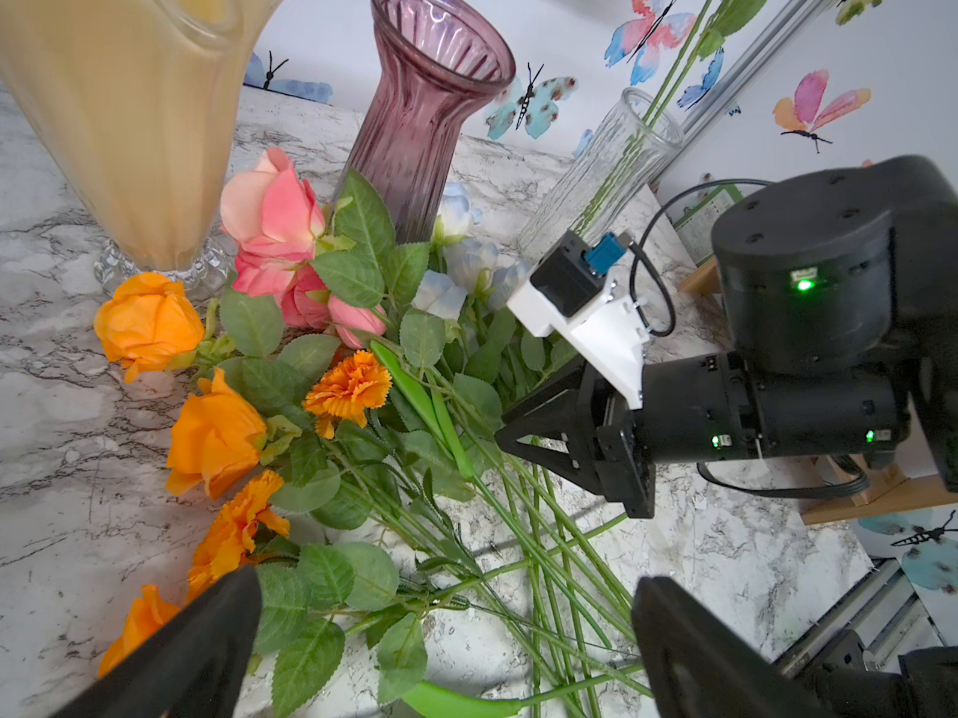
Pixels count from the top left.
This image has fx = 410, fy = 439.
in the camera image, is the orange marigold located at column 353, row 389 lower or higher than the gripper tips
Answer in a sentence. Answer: In the camera image, the orange marigold located at column 353, row 389 appears higher than the gripper tips.
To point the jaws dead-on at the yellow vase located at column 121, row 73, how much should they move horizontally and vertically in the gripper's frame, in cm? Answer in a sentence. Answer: In gripper coordinates, pointing the fingers straight at the yellow vase located at column 121, row 73 calls for a shift of 13.2 cm left and 11.3 cm up.
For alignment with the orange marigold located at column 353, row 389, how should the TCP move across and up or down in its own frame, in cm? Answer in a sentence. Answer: To center the orange marigold located at column 353, row 389 on the tool axis, the gripper moves 6.0 cm left and 4.5 cm down.
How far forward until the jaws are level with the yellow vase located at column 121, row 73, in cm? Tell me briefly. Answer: Close to 13.4 cm.
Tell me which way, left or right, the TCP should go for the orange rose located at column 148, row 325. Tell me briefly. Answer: Looks like left.
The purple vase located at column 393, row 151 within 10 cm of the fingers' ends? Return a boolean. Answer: False
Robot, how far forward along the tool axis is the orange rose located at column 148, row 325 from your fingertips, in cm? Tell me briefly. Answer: Estimated 17.5 cm.
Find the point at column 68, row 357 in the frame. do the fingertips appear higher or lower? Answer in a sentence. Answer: In the frame, the fingertips appear lower than the point at column 68, row 357.
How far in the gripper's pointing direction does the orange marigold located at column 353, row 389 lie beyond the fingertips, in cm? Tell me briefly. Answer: About 16.7 cm, forward only.
